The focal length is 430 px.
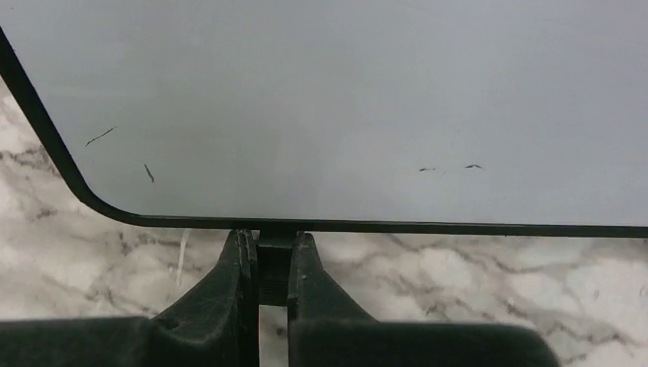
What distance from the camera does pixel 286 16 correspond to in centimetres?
8.8

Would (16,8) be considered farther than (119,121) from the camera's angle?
No

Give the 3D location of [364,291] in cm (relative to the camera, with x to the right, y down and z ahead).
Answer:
(1.5, 4.2, 16.6)

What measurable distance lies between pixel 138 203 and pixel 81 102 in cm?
4.1

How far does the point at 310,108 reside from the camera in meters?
0.106

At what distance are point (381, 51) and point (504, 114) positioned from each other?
0.038 metres

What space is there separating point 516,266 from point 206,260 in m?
0.120

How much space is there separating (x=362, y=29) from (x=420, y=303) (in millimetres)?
113

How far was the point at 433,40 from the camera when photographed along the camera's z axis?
9.4cm

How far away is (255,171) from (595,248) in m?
0.140

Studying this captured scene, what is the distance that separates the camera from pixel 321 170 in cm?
12.3

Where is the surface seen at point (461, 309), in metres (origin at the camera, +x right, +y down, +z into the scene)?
(0.053, 0.048, 0.168)

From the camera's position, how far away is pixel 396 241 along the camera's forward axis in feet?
0.555

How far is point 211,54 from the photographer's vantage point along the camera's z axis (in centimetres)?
9.4

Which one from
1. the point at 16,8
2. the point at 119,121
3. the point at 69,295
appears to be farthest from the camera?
the point at 69,295

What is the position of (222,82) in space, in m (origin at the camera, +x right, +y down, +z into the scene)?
(-0.024, -0.024, 0.099)

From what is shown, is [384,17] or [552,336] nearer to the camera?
[384,17]

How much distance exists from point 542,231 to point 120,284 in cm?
15.5

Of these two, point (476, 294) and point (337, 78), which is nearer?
point (337, 78)

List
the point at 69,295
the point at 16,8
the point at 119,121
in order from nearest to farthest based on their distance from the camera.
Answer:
the point at 16,8, the point at 119,121, the point at 69,295

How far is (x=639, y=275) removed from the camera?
0.175m

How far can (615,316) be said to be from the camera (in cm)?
17.2

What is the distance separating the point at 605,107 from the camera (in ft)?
0.361
